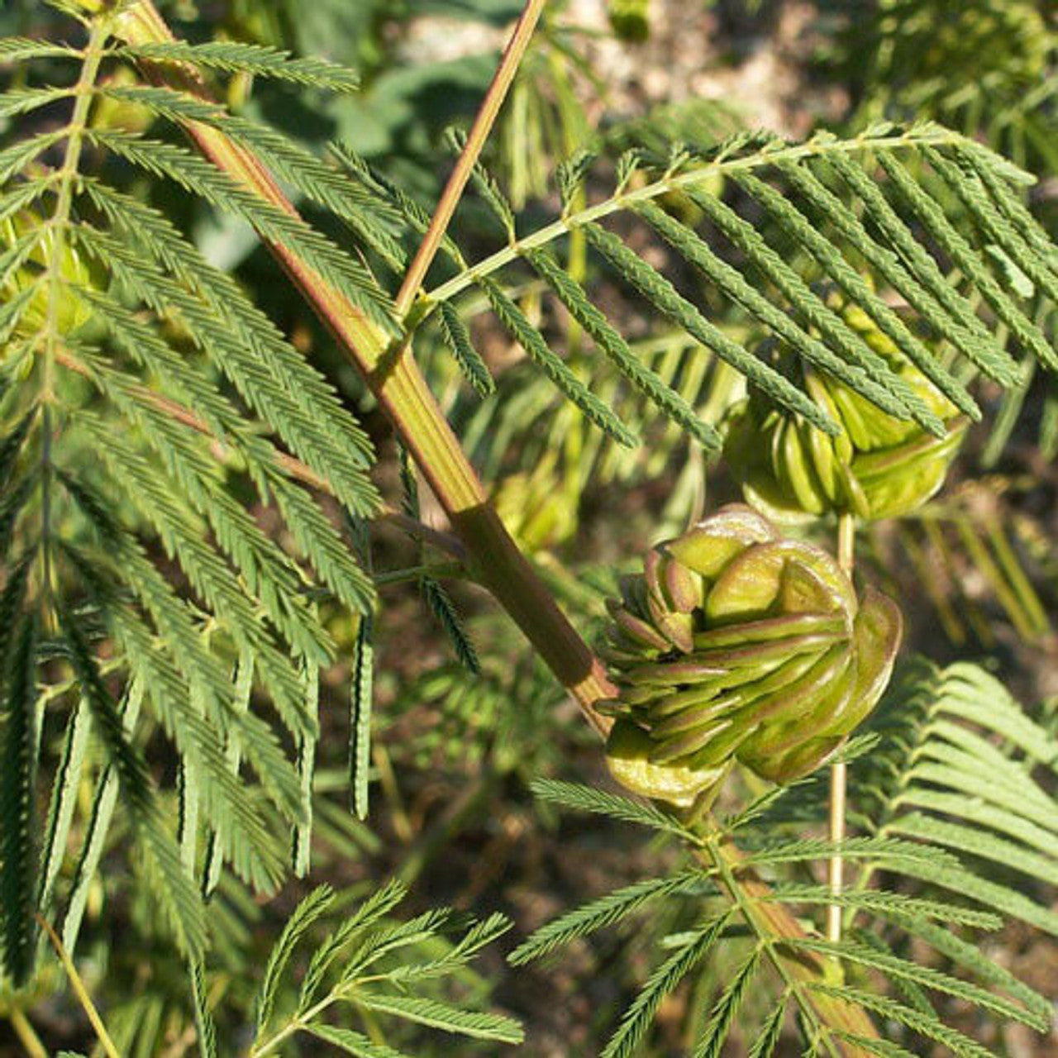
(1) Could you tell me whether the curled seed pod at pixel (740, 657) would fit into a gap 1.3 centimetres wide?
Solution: No
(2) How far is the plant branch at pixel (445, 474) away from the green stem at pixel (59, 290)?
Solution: About 4.1 centimetres
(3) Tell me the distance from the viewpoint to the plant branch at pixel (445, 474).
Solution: About 19.3 centimetres
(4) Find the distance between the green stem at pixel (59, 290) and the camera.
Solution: About 16.9 centimetres
